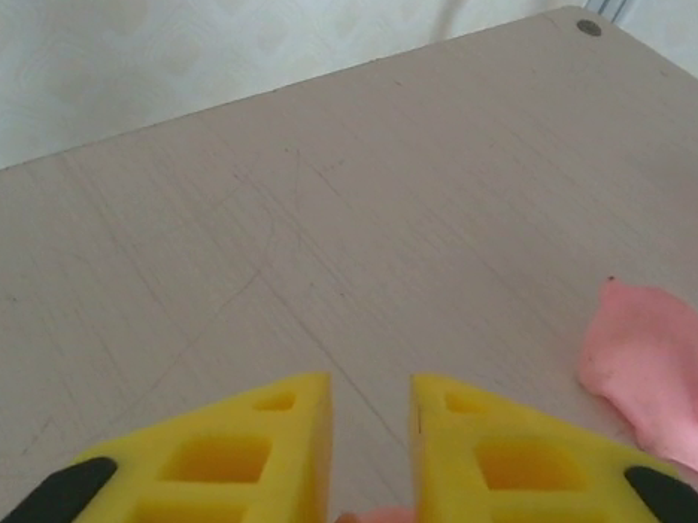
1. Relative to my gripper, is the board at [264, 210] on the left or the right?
left
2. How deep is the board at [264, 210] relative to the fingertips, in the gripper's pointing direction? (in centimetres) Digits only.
7.1
